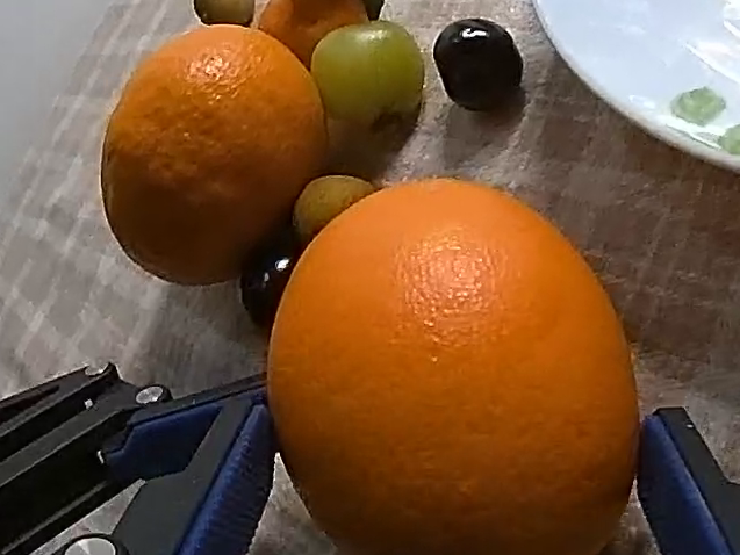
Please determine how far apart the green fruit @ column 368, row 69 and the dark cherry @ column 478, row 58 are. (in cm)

3.4 centimeters

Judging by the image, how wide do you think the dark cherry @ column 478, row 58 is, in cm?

2.2 centimeters

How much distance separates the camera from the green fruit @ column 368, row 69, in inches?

7.8 inches

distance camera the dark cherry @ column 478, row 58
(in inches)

7.2 inches

